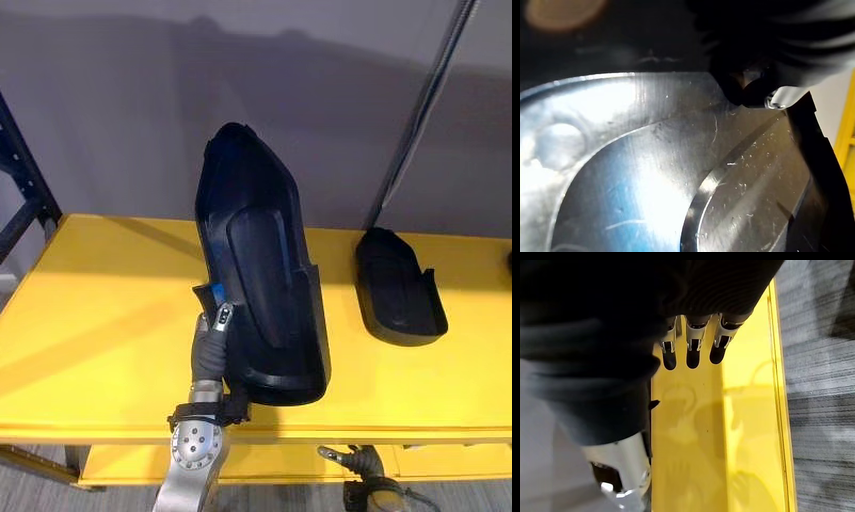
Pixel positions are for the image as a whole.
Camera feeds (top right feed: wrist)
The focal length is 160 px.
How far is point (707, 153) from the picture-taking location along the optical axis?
0.080 m

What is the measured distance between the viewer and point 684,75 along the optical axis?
7.2 centimetres

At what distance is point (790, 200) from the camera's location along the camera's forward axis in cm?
11.4

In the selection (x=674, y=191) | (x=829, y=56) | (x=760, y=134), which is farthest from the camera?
(x=760, y=134)

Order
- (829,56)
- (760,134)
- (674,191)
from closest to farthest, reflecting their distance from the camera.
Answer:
(829,56)
(674,191)
(760,134)

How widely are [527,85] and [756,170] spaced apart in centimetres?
11.0

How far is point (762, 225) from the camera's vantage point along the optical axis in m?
0.095

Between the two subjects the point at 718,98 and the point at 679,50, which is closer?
the point at 679,50

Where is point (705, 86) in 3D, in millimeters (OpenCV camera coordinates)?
(6, -22, 81)

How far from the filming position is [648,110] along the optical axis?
2.49 inches

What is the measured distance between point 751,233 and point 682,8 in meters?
0.111

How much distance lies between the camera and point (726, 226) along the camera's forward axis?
0.080m

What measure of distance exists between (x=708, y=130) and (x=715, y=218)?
4.3 centimetres

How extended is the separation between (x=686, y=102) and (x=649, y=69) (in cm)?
2.2

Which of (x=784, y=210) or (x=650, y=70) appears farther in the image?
(x=784, y=210)

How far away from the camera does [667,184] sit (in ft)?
0.219

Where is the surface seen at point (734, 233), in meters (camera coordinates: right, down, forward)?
(0.022, 0.054, 0.083)

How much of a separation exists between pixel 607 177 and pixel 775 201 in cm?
10.3

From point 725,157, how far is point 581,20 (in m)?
0.081

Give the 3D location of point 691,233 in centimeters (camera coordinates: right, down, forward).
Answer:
(0.0, 4.5, 6.9)

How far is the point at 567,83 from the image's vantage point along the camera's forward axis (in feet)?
0.162

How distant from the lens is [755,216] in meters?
0.092

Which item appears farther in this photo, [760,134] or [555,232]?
[760,134]
